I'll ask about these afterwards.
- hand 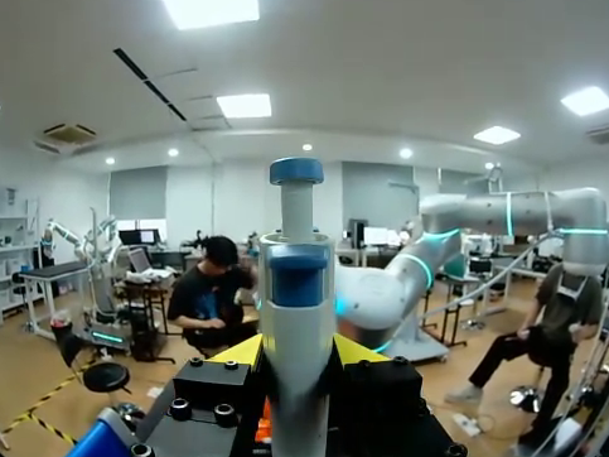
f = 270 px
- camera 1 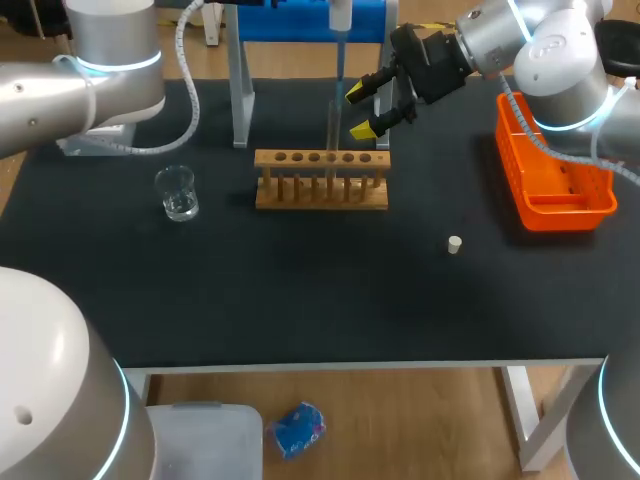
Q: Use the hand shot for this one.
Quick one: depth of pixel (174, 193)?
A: 4.93 meters.
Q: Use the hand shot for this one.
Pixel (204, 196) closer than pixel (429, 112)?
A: No.
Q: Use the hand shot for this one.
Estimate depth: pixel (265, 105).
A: 2.88 meters.
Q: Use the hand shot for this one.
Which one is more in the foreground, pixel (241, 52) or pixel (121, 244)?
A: Pixel (241, 52).
